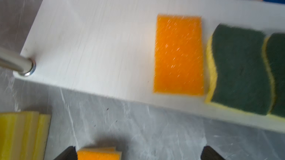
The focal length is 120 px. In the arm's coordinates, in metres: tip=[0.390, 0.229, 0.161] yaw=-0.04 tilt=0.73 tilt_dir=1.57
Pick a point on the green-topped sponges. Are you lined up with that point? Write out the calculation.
Green-topped sponges: pixel (240, 68)
Spot straight below the gripper: (144, 134)
Gap right in the picture ≈ 0.129 m
Gap up in the picture ≈ 0.086 m
Picture right, in the arm's axes = (cos(yaw), sin(yaw)) = (cos(-0.04), sin(-0.04)) = (0.999, -0.040)
Picture up, in the arm's axes = (-sin(yaw), cos(yaw)) = (0.040, 0.999)
Move = gap right × picture right + gap up × picture up = 0.129 × (0.999, -0.040) + 0.086 × (0.040, 0.999) = (0.132, 0.081) m
New position = tip + move = (0.390, 0.229) + (0.132, 0.081) = (0.522, 0.310) m
Distance to move = √(0.132² + 0.081²) = 0.155 m
Lined up (within 0.02 m)? 0.155 ≥ 0.02, so no
